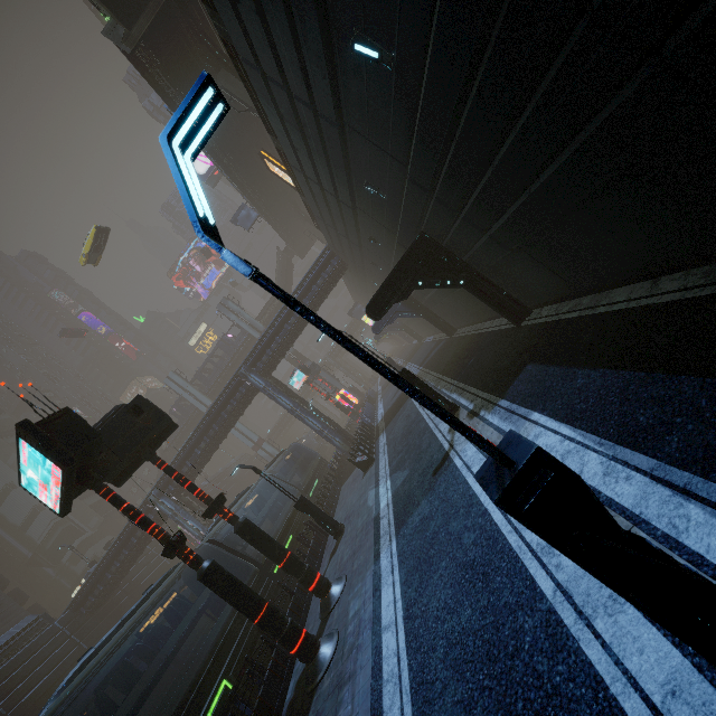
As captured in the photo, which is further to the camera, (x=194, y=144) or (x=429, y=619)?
(x=429, y=619)

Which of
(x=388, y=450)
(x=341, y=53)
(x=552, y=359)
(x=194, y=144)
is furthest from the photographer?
(x=388, y=450)

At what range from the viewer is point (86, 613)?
32.2m

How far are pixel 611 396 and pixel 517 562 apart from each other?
3.14m

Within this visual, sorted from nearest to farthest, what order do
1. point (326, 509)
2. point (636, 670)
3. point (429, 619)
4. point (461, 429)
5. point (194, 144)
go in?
point (461, 429), point (194, 144), point (636, 670), point (429, 619), point (326, 509)

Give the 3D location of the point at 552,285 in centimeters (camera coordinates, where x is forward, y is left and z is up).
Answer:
(1073, -582, 216)

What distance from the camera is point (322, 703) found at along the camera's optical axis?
7887 mm

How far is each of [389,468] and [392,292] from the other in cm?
808

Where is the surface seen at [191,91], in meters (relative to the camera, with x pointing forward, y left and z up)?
(2.34, 1.09, 1.75)

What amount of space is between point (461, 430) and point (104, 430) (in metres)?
12.9

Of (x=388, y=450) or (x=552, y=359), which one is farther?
(x=388, y=450)

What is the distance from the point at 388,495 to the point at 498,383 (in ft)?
19.9

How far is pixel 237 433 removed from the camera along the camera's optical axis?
5469 cm

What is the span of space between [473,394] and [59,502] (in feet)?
41.0

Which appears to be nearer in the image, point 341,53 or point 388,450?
point 341,53

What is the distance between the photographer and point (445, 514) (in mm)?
8578

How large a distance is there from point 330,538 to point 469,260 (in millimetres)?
14264

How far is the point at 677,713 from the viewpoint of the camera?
9.40 ft

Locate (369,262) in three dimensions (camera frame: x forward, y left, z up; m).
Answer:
(25.31, -0.83, 6.76)

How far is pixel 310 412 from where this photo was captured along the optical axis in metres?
31.1

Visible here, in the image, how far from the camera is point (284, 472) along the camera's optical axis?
26.5 metres

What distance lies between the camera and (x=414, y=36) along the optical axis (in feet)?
19.9

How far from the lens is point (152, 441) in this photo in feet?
40.0
